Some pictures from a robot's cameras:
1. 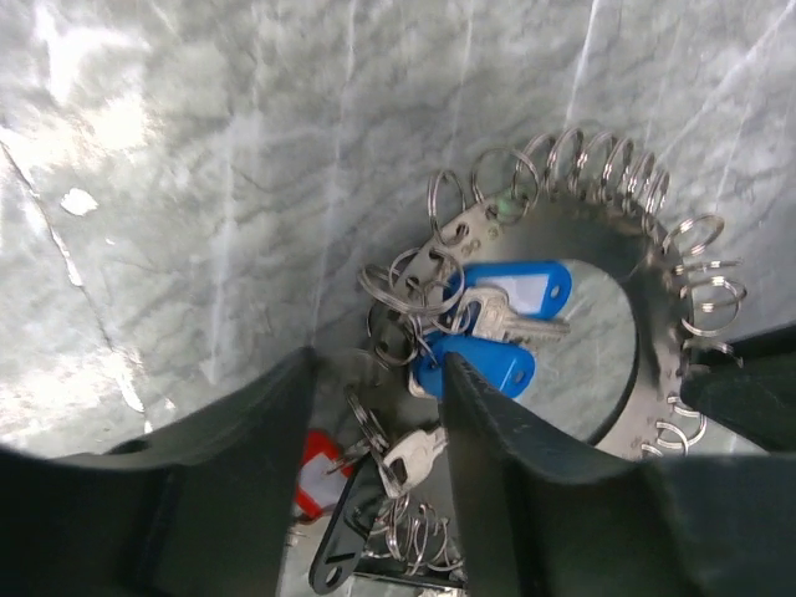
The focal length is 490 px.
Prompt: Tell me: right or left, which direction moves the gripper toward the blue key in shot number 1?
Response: right

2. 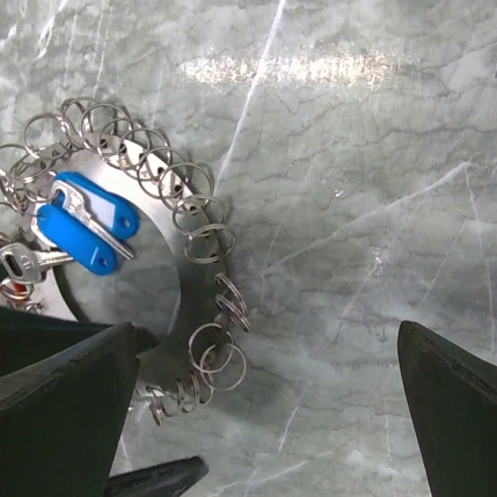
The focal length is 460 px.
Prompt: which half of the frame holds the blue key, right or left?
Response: left

